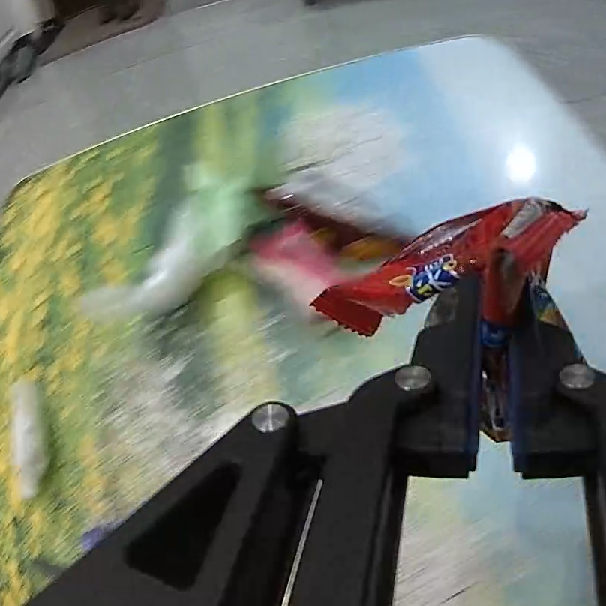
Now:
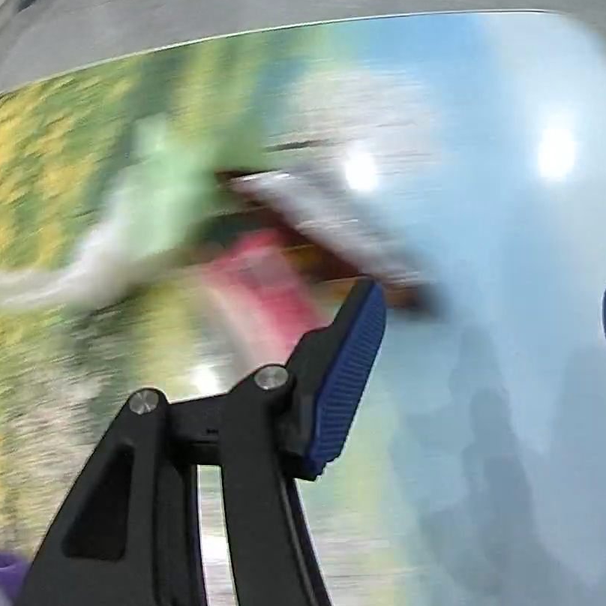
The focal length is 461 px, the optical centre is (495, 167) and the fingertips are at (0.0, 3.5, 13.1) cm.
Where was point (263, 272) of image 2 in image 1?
[299, 248]
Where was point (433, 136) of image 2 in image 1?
[400, 144]
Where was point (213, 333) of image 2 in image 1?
[270, 299]
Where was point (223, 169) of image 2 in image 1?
[256, 187]
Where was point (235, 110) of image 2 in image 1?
[251, 150]
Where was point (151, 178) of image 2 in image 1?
[205, 201]
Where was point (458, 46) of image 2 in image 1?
[405, 77]
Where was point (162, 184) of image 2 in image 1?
[215, 204]
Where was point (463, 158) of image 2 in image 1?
[425, 158]
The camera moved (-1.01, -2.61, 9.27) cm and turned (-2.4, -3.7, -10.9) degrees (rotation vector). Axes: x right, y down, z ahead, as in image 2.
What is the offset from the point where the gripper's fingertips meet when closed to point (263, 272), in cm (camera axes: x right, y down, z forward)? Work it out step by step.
In image 1: (299, 248)
Lens distortion: too large to triangulate
Depth ≈ 17.2 cm
Right of the camera ≈ -9.7 cm
Down from the camera ≈ 4.4 cm
Offset = (right, down, depth) − fingertips = (-9.7, 4.4, 17.2) − (0.0, 3.5, 13.1) = (-9.7, 0.9, 4.1) cm
Between the fingers? no
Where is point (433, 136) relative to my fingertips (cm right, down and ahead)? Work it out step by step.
In image 1: (400, 144)
Lens distortion: small
Corrected for the turn = (400, 144) rotated by (2.4, 3.7, 10.9) degrees = (438, 110)
Disparity in y = 110 − 136 = -26 px
Pixels from centre = 110 − 167 = -57 px
Depth = (focal length × move down − pixels from centre × move ahead) / disparity = (461 × (-2.61) − (-57) × 9.27) / (-26) = (-1203.21 − (-528.39)) / (-26) = -674.82 / (-26) = 26.0 cm
Right of the camera = (x − centre x) × depth / focal length = (433 − 495) × 26.0 / 461 = -3.5 cm
Down from the camera = (y − centre y) × depth / focal length = (136 − 167) × 26.0 / 461 = -1.7 cm
Offset = (right, down, depth) − fingertips = (-3.5, -1.7, 26.0) − (0.0, 3.5, 13.1) = (-3.5, -5.2, 12.9) cm
Between the fingers? no
